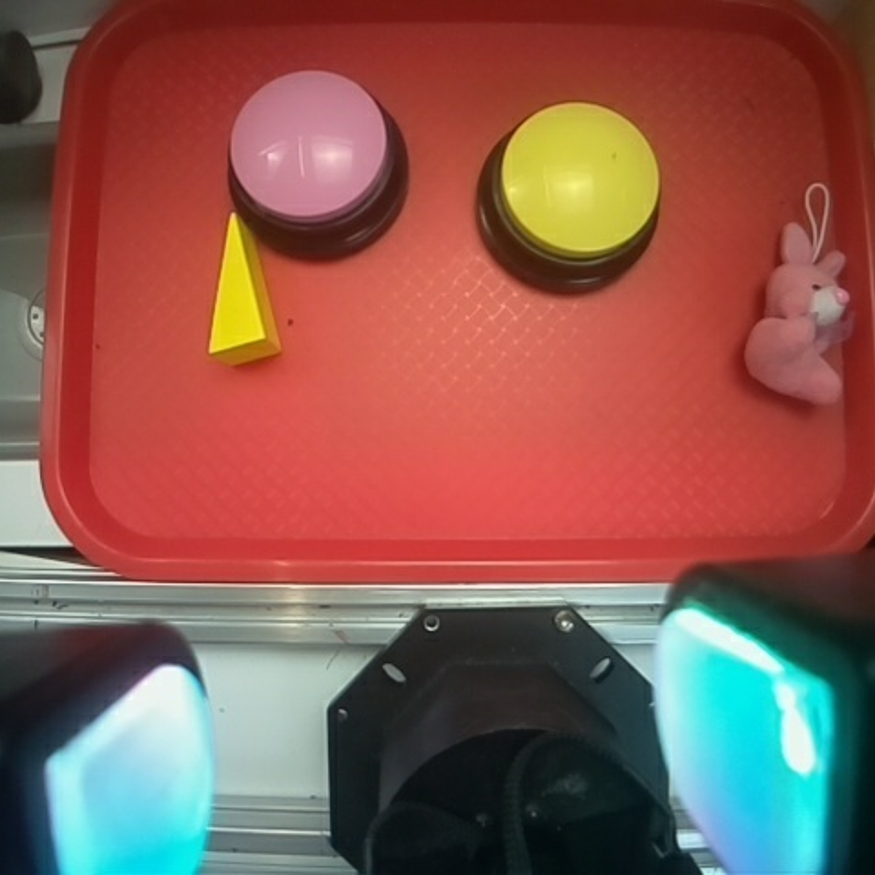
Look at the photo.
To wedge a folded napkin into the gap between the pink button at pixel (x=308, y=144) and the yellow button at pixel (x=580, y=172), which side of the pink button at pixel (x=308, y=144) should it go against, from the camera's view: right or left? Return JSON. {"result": "right"}
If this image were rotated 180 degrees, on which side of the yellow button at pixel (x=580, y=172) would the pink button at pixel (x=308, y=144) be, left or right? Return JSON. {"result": "right"}
